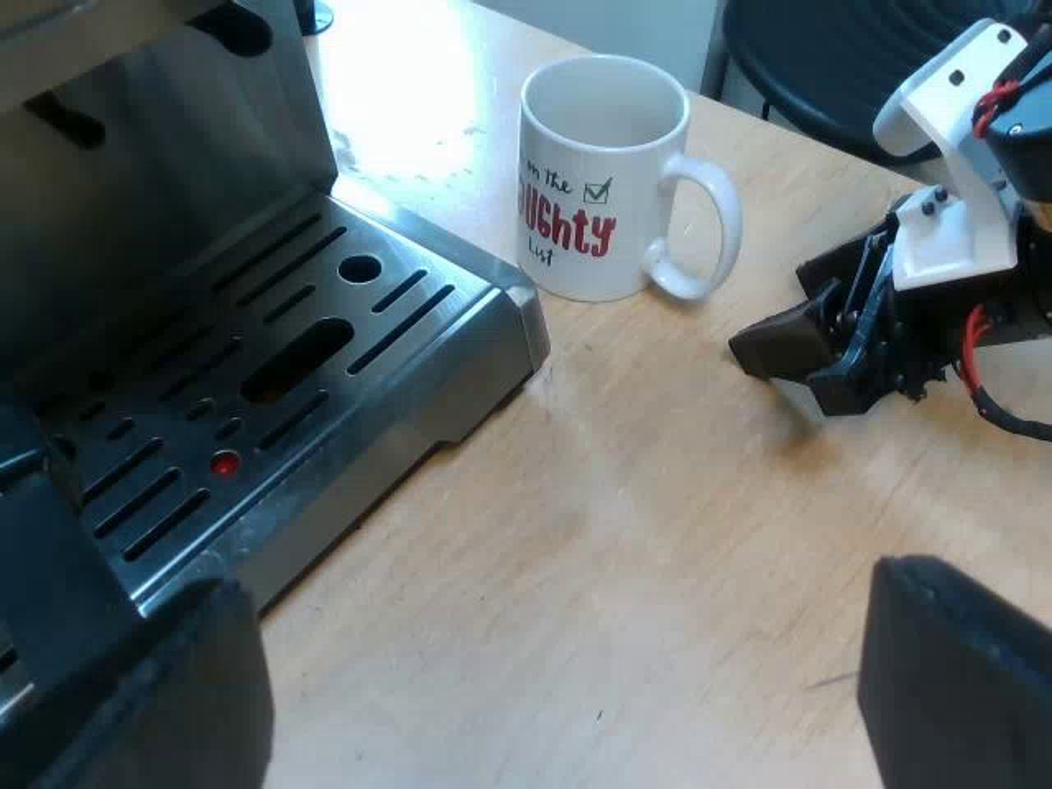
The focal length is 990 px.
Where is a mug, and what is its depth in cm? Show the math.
Location: (600, 173)
Edges: (629, 58), (629, 295)
Size in the image = 295 - 58 = 237 px
Physical size ≈ 11.5 cm
Distance from the camera = focal length * physical size / size in the image = 990 * 11.5 / 237 = 48.0 cm
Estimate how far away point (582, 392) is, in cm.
47.2
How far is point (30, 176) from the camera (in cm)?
34.9
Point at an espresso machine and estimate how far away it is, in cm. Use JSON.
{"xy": [148, 148], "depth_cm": 38.5}
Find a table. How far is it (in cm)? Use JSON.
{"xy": [658, 543], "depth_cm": 41.7}
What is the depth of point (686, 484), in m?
0.44
